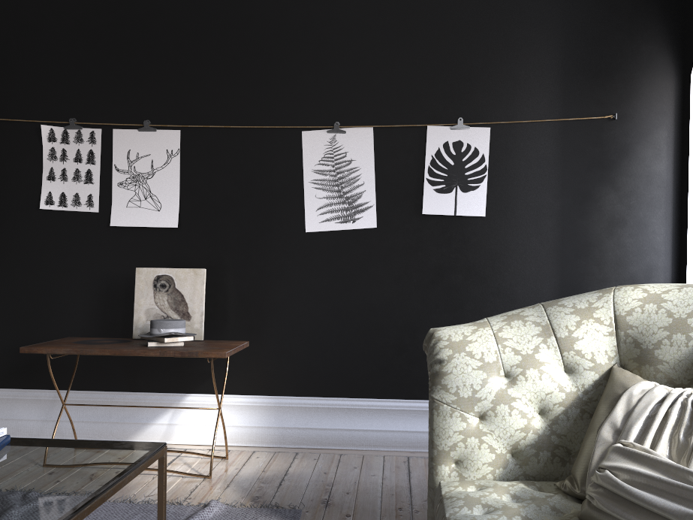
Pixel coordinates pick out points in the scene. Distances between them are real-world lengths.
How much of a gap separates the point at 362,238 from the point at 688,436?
266 centimetres

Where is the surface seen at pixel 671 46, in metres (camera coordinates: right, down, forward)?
(2.05, -1.35, 4.20)

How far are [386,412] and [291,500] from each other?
1122 millimetres

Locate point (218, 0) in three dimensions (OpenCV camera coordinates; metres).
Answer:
(-0.84, -1.70, 4.42)

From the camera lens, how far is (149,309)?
4107 millimetres

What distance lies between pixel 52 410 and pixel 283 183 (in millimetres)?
2161

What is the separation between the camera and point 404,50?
14.2ft

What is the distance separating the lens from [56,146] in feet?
14.7

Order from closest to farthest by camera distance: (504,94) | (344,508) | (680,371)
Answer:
1. (680,371)
2. (344,508)
3. (504,94)

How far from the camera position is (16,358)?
4.49 metres

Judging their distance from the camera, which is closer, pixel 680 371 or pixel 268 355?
pixel 680 371

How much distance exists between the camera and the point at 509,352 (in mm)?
2447

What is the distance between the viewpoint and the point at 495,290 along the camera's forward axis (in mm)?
4260

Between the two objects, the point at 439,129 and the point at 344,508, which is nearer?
the point at 344,508

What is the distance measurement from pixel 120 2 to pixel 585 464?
4032 mm

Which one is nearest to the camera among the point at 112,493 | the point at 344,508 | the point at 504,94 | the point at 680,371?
the point at 112,493

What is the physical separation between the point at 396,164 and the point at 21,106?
2537 mm

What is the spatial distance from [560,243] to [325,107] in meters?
1.75

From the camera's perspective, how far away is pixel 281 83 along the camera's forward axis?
4.38 meters

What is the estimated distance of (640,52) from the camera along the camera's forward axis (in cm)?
422

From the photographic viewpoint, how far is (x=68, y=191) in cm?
447

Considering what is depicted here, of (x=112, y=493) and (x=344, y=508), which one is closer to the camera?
(x=112, y=493)

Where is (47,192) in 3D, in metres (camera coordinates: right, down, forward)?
(-1.99, -0.45, 4.47)
